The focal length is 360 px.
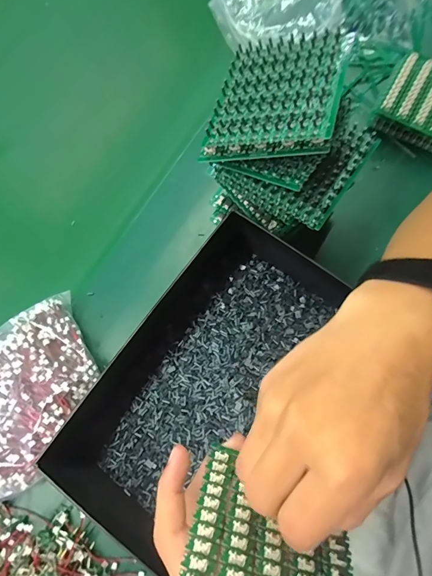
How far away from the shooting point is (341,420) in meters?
0.138

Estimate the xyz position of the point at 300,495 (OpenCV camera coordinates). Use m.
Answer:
(0.035, 0.085, 0.141)

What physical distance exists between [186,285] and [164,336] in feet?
0.161

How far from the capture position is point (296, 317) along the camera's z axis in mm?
302

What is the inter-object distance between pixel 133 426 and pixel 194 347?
0.263 ft

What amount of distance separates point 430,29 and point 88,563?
662 millimetres

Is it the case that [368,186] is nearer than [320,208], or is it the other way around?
[320,208]

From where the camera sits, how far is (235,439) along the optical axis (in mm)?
225

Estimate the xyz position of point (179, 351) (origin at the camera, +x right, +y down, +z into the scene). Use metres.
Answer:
(-0.031, 0.055, 0.302)

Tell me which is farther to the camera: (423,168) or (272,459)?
(423,168)

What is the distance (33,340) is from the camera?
327 mm

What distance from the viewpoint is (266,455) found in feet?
0.508

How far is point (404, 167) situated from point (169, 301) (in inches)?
11.42

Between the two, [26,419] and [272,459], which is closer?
[272,459]

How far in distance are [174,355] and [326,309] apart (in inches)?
5.32

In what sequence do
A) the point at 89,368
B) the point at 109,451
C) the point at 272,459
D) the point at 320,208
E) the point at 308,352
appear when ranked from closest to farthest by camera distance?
the point at 272,459 < the point at 308,352 < the point at 320,208 < the point at 109,451 < the point at 89,368

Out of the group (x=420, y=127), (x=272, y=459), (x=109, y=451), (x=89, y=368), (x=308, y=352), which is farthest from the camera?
(x=420, y=127)

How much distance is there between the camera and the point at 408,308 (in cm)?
17.6

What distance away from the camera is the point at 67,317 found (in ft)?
1.158

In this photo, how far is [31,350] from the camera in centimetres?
32.3

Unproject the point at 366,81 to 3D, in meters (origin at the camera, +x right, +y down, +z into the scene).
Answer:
(0.173, -0.235, 0.414)

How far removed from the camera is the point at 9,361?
1.035ft

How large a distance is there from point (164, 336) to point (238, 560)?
17.8 cm
